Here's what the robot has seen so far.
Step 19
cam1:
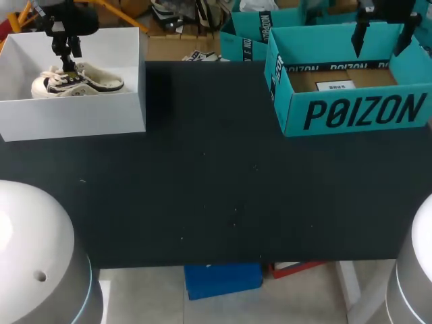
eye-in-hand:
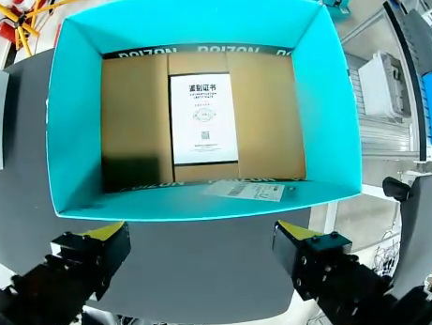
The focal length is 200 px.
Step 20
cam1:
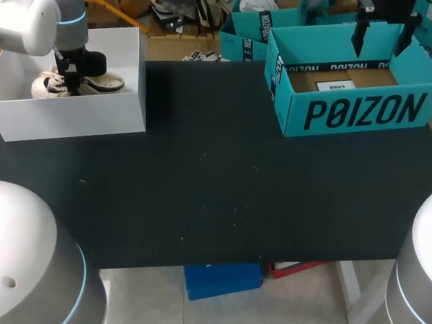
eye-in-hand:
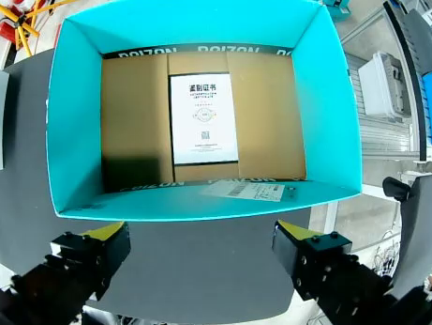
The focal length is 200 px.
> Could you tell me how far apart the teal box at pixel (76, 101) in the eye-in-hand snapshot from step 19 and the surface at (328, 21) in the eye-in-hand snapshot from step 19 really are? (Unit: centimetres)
40.8 cm
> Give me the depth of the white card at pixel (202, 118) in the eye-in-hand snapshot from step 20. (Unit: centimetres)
34.5 cm
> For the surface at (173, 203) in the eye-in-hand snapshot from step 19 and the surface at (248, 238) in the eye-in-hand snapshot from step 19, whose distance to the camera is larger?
the surface at (248, 238) in the eye-in-hand snapshot from step 19
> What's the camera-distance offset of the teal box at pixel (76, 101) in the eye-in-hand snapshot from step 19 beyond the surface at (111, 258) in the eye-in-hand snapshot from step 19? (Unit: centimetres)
15.7 cm
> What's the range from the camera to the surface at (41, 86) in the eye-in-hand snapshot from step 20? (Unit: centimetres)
31.2 cm
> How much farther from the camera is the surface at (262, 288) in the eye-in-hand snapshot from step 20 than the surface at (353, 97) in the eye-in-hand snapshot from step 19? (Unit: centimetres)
16.5 cm
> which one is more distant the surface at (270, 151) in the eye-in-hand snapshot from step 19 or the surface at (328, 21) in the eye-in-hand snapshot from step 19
the surface at (270, 151) in the eye-in-hand snapshot from step 19
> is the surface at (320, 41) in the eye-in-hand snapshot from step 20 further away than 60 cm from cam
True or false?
false
